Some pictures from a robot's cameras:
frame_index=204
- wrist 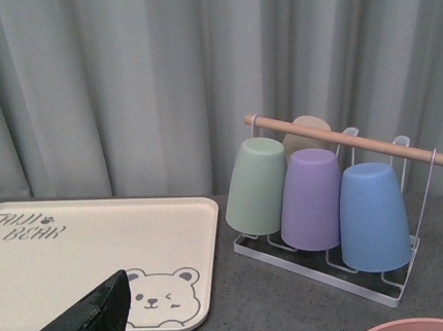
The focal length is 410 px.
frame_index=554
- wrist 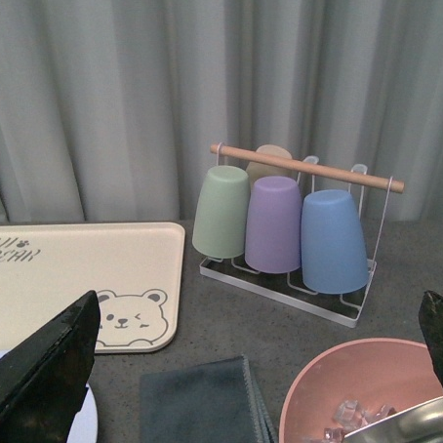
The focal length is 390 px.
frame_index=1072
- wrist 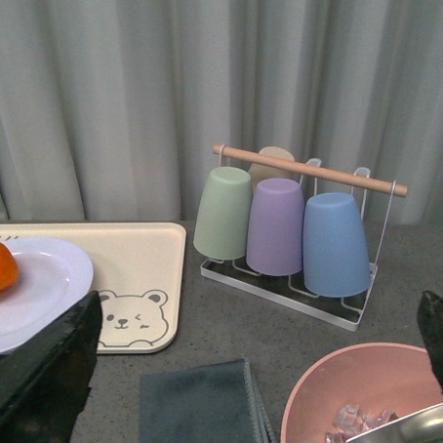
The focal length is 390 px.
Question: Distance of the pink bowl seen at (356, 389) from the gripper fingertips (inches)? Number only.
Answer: 12.1

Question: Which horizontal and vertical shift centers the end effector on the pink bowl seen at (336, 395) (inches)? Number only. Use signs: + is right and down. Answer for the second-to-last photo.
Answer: (+3.8, +9.7)

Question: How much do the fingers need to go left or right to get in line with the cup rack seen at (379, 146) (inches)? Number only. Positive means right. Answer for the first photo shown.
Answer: +5.1

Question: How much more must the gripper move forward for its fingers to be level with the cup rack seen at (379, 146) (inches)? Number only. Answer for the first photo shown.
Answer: 14.0

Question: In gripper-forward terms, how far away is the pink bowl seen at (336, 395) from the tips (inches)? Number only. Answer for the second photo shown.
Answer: 5.6

